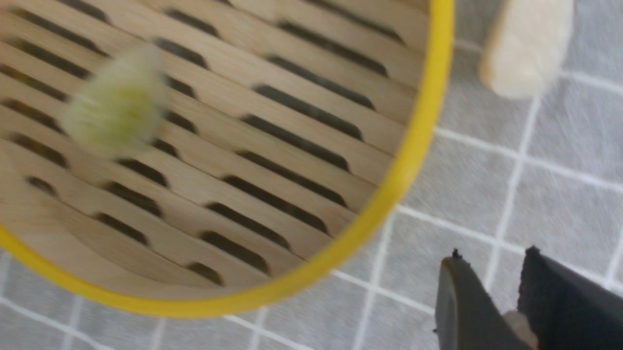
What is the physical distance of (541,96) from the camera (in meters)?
0.200

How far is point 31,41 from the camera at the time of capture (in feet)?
0.710

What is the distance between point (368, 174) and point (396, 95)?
0.037 metres

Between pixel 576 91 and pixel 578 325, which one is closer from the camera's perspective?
pixel 578 325

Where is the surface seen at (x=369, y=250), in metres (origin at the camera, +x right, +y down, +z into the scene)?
(0.028, 0.034, 0.214)

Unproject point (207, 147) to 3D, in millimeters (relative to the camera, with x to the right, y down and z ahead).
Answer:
(-49, -16, 206)

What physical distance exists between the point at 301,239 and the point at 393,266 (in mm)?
48

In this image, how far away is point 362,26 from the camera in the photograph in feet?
0.637

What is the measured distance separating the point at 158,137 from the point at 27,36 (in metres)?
0.083

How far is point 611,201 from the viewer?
195 mm

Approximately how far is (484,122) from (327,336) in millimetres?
126

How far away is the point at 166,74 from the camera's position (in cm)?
20.9

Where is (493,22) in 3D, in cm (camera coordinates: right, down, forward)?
(8.3, -7.2, 20.3)

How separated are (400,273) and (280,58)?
11.6cm

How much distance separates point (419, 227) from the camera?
0.210 metres

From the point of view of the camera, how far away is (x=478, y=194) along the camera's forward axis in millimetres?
205

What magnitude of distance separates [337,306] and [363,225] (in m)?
0.075

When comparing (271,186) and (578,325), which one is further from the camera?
(271,186)

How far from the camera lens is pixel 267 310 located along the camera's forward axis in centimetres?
22.2

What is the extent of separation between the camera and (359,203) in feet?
0.643

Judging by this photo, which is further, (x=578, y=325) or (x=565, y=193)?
(x=565, y=193)
